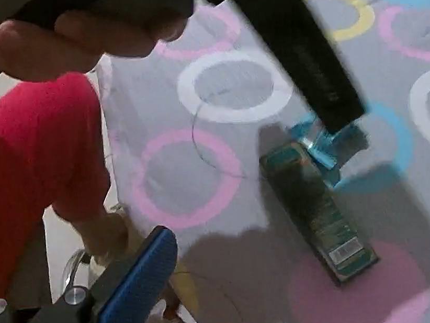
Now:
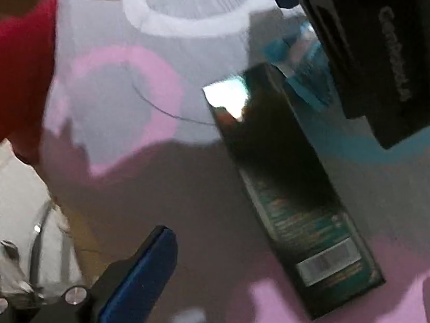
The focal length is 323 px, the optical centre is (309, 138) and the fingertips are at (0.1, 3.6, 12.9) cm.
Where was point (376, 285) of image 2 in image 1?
[375, 262]
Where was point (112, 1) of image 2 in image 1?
[169, 92]
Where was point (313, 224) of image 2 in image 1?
[333, 230]
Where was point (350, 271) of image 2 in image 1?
[358, 255]
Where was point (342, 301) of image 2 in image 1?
[355, 273]
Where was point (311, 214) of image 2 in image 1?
[331, 225]
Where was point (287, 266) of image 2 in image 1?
[322, 255]
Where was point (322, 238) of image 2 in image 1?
[340, 238]
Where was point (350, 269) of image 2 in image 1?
[358, 253]
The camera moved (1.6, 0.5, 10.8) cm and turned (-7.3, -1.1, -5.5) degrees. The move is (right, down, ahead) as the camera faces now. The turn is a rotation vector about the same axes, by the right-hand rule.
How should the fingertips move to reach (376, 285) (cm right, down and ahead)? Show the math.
Match in image 1: (375, 262)
Lens distortion: noticeable, but triangulation still works here
Without the rotation = (375, 262) rotated by (7.3, 1.1, 5.5) degrees = (369, 223)
Disparity in y = 223 − 285 = -62 px
Pixels from centre = 223 − 138 = 85 px
Depth = (focal length × move down − pixels from centre × move ahead) ÷ disparity = (323 × 0.5 − 85 × 10.8) ÷ (-62) = (161.5 − 918) ÷ (-62) = -756.5 ÷ (-62) = 12.2 cm
Right of the camera ≈ 2.8 cm
Down from the camera ≈ 6.1 cm
Offset = (right, down, depth) − fingertips = (2.8, 6.1, 12.2) − (0.1, 3.6, 12.9) = (2.7, 2.5, -0.7) cm
Would closing now pinch that exact spot? no
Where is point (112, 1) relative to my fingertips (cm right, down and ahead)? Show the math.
Match in image 1: (169, 92)
Lens distortion: too large to triangulate
Depth by eye ≈ 19.9 cm
Right of the camera ≈ -15.3 cm
Down from the camera ≈ -10.6 cm
Offset = (right, down, depth) − fingertips = (-15.3, -10.6, 19.9) − (0.1, 3.6, 12.9) = (-15.4, -14.2, 7.0) cm
Would closing now pinch that exact spot? no
